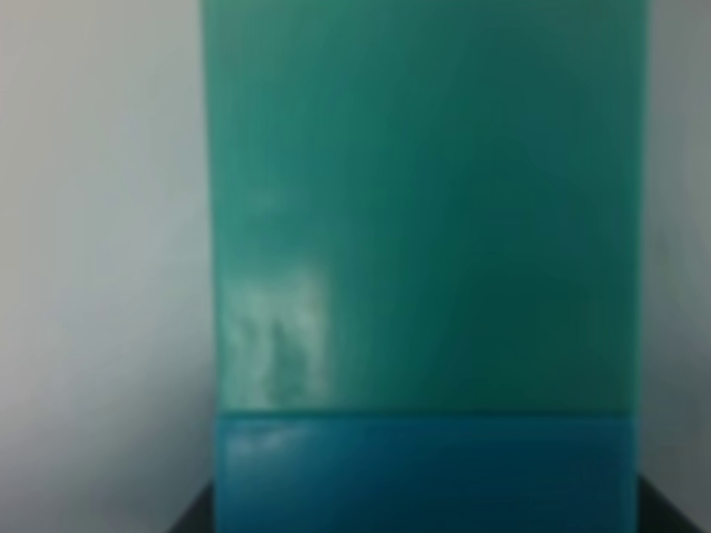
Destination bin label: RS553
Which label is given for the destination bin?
The destination bin is labelled RS553.
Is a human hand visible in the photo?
No, none is visible.
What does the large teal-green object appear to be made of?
It appears to be made of smooth, slightly glossy plastic.
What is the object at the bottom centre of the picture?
A blue block
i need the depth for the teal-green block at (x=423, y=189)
9.4 cm
